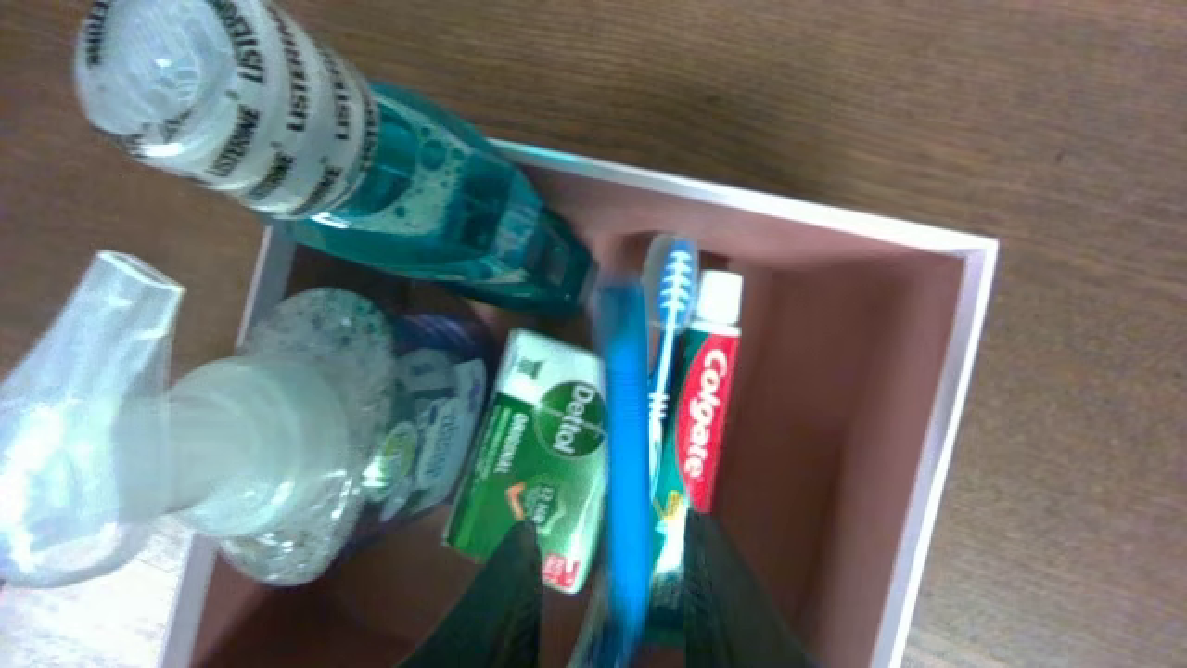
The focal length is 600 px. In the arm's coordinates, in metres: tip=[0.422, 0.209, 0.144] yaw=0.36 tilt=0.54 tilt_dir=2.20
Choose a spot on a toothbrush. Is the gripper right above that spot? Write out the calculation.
Toothbrush: at (670, 269)
Going straight down, the gripper lands at: (643, 459)
Error right in the picture: about 0.010 m
Error up in the picture: about 0.069 m
Picture right, in the arm's axes = (cos(yaw), sin(yaw)) = (cos(0.36), sin(0.36)) = (0.936, 0.352)
Picture up, in the arm's axes = (-sin(yaw), cos(yaw)) = (-0.352, 0.936)
Move = error right * picture right + error up * picture up = 0.010 * (0.936, 0.352) + 0.069 * (-0.352, 0.936) = (-0.015, 0.068) m
Target = tip + move = (0.422, 0.209) + (-0.015, 0.068) = (0.407, 0.277) m
Length of the move = sqrt((-0.015)^2 + 0.068^2) = 0.070 m
Lined up (within 0.02 m)? 0.070 >= 0.02, so no
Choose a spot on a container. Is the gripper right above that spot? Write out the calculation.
Container: at (842, 323)
Going straight down, the gripper lands at: (643, 459)
Error right in the picture: about 0.075 m
Error up in the picture: about 0.051 m
Picture right, in the arm's axes = (cos(yaw), sin(yaw)) = (cos(0.36), sin(0.36)) = (0.936, 0.352)
Picture up, in the arm's axes = (-sin(yaw), cos(yaw)) = (-0.352, 0.936)
Move = error right * picture right + error up * picture up = 0.075 * (0.936, 0.352) + 0.051 * (-0.352, 0.936) = (0.052, 0.074) m
Target = tip + move = (0.422, 0.209) + (0.052, 0.074) = (0.474, 0.283) m
Length of the move = sqrt(0.052^2 + 0.074^2) = 0.090 m
Lined up (within 0.02 m)? 0.090 >= 0.02, so no
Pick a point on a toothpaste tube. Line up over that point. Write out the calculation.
Toothpaste tube: at (694, 429)
Going straight down, the gripper lands at: (643, 459)
Error right in the picture: about 0.018 m
Error up in the picture: about 0.010 m
Picture right, in the arm's axes = (cos(yaw), sin(yaw)) = (cos(0.36), sin(0.36)) = (0.936, 0.352)
Picture up, in the arm's axes = (-sin(yaw), cos(yaw)) = (-0.352, 0.936)
Move = error right * picture right + error up * picture up = 0.018 * (0.936, 0.352) + 0.010 * (-0.352, 0.936) = (0.013, 0.016) m
Target = tip + move = (0.422, 0.209) + (0.013, 0.016) = (0.435, 0.225) m
Length of the move = sqrt(0.013^2 + 0.016^2) = 0.021 m
Already lined up (within 0.02 m)? 0.021 >= 0.02, so no
